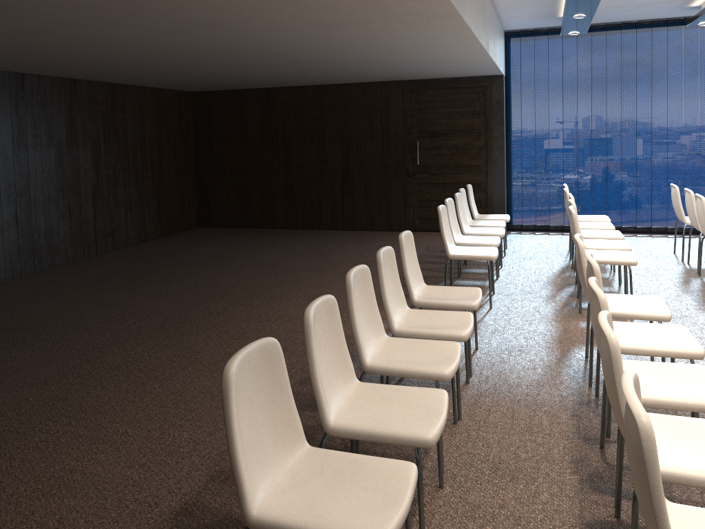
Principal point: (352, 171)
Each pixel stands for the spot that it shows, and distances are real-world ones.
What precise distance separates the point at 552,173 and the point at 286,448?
8.00 metres

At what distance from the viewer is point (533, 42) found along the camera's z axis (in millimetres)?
9312

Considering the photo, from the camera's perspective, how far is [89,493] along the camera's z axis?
2735 millimetres

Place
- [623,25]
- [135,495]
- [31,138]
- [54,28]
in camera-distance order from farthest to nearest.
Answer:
[623,25] > [31,138] > [54,28] > [135,495]

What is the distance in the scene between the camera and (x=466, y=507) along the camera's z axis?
2.56 m

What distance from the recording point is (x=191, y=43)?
5.44 m

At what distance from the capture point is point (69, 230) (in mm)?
8034

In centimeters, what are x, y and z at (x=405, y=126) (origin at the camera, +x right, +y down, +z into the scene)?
(85, -72, 974)

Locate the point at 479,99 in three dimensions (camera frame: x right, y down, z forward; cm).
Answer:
(198, -112, 941)

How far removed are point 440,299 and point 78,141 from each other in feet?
20.0

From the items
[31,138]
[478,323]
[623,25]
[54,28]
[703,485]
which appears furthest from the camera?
[623,25]

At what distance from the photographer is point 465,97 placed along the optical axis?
9478 millimetres

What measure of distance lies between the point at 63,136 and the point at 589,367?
22.8 feet

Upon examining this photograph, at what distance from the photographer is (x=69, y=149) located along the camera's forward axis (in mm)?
8040

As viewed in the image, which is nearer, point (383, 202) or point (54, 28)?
point (54, 28)

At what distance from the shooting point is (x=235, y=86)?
10.0 m

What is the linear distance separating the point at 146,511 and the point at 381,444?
1.15 meters

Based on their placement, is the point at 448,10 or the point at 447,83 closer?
the point at 448,10

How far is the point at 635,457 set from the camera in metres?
1.52

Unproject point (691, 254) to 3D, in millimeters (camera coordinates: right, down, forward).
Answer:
(4218, 1035, 7506)

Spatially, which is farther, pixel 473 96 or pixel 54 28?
pixel 473 96

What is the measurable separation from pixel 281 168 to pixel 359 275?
24.2ft

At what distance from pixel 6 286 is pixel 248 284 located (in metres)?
2.79
